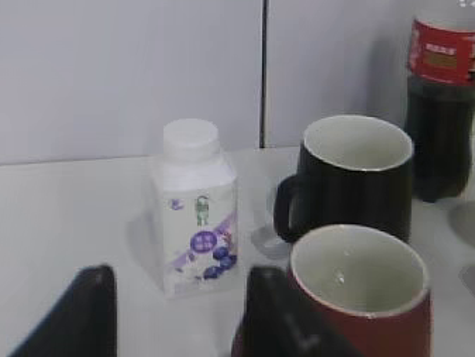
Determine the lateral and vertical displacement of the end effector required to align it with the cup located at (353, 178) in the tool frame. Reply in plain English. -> The in-plane displacement from the gripper axis to the cup located at (353, 178) amounts to 129 mm to the right and 136 mm down.
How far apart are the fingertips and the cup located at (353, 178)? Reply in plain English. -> The separation between the fingertips and the cup located at (353, 178) measures 393 mm.
